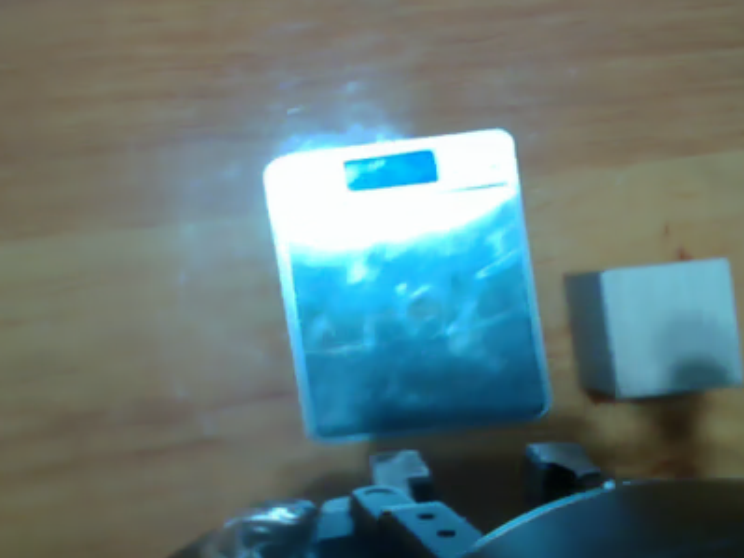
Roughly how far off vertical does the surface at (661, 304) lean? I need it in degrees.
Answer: 90°
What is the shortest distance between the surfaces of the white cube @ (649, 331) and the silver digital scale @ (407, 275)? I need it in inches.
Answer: 0.5in
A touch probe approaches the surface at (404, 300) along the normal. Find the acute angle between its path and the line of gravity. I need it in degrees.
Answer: 1°
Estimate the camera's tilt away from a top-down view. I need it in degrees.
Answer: 2°
